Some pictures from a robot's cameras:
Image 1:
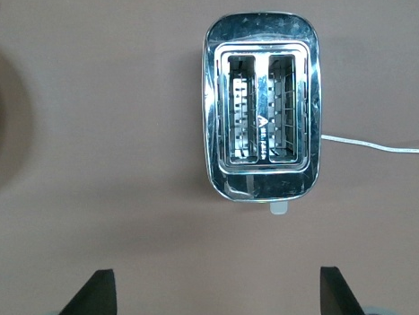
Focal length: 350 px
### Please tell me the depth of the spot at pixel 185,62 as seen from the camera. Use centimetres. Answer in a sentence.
It's 61.7 centimetres away.

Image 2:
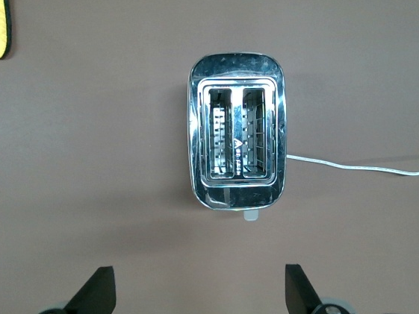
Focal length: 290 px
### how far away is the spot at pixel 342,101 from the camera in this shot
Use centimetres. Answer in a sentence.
It's roughly 62.2 centimetres from the lens.

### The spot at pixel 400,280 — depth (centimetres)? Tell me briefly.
Depth: 65.1 centimetres.

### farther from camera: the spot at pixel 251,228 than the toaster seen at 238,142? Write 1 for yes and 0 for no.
1

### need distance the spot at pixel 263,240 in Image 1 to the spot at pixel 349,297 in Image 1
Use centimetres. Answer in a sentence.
They're about 54.5 centimetres apart.

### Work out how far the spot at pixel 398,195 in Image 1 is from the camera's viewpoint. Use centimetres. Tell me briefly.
Roughly 62.4 centimetres.

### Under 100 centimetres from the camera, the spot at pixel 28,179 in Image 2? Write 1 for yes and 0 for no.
1

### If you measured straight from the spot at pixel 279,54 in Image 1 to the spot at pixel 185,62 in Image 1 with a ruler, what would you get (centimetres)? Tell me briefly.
Straight line: 22.9 centimetres.

